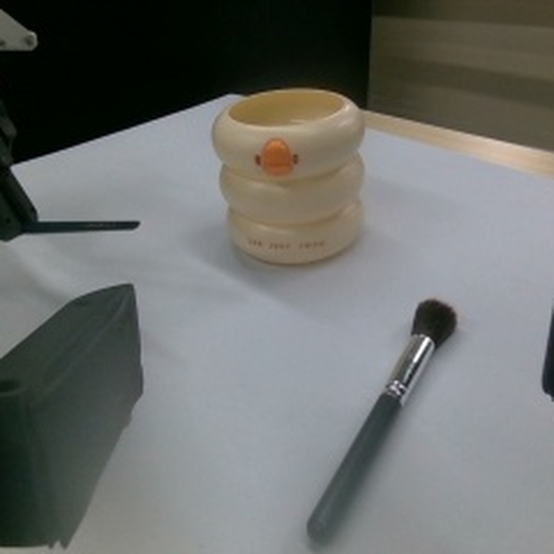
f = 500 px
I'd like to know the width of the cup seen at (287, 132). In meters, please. 0.097 meters.
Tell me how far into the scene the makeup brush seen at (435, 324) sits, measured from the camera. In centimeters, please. 27.6 centimeters.
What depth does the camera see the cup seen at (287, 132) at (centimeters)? 29.8 centimeters.
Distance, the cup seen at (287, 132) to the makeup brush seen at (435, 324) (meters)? 0.140 meters.
